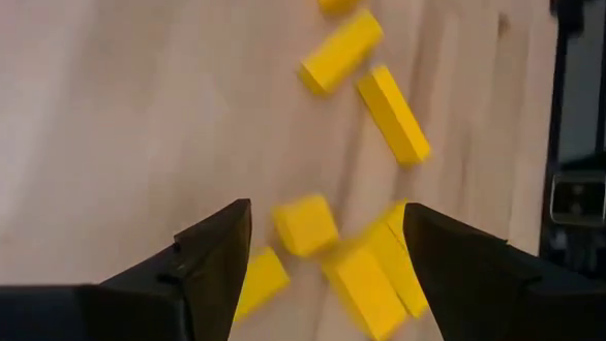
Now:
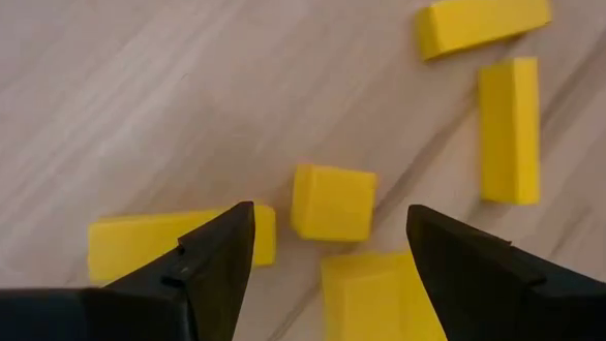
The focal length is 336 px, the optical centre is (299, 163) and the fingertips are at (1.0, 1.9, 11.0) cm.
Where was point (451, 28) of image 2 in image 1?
[322, 72]
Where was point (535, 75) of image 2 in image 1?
[390, 77]
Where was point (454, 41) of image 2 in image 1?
[327, 78]
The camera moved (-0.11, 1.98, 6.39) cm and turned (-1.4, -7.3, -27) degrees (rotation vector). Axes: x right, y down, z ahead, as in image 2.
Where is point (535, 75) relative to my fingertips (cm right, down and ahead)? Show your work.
Same point in image 1: (390, 77)
Lens distortion: small
Without the rotation = (390, 77) rotated by (1.4, 7.3, 27) degrees = (470, 128)
Disparity in x = 470 - 535 = -65 px
Pixels from centre = 470 - 299 = 171 px
Depth = (focal length * move right - pixels from centre * move ahead) / disparity = (336 * (-0.11) - 171 * 6.39) / (-65) = (-36.96 - 1092.69) / (-65) = -1129.65 / (-65) = 17.4 cm
Right of the camera: about 12.4 cm
Down from the camera: about -4.6 cm
From the fingertips = (right, down, depth) - fingertips = (12.4, -4.6, 17.4) - (1.0, 1.9, 11.0) = (11.4, -6.5, 6.4) cm
Is that point where the fingertips would close? no
